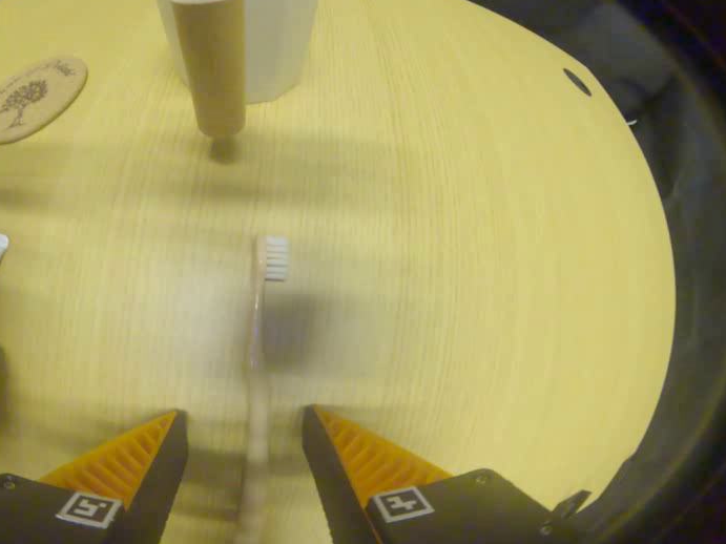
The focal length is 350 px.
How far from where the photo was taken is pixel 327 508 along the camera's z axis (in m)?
0.093

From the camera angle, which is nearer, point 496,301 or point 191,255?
point 191,255

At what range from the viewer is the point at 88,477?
5.8 cm

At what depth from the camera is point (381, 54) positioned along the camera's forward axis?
8.16 inches

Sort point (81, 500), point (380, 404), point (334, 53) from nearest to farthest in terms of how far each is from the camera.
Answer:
1. point (81, 500)
2. point (380, 404)
3. point (334, 53)

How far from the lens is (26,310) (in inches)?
4.00

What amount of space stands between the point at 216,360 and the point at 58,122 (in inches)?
7.49

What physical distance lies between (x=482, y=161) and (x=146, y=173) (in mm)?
205

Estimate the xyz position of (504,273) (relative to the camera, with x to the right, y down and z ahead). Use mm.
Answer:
(89, 1, 194)

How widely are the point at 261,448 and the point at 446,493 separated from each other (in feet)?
0.300

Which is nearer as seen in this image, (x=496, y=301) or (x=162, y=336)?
(x=162, y=336)

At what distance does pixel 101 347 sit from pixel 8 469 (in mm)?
122

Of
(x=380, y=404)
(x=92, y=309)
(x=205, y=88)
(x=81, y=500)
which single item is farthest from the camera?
(x=380, y=404)

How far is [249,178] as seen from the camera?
15.4cm

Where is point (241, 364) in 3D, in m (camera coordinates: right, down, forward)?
(-0.051, 0.047, 0.136)

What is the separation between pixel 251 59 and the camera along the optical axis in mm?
134

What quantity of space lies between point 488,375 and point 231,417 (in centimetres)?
14.0

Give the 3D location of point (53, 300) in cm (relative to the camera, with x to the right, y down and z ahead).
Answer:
(-14.4, 1.6, 10.9)

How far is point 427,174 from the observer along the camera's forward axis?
0.619 ft

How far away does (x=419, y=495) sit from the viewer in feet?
0.244

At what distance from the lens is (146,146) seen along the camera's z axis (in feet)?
0.456

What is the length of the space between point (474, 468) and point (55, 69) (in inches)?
16.38

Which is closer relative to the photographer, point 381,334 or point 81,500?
point 81,500
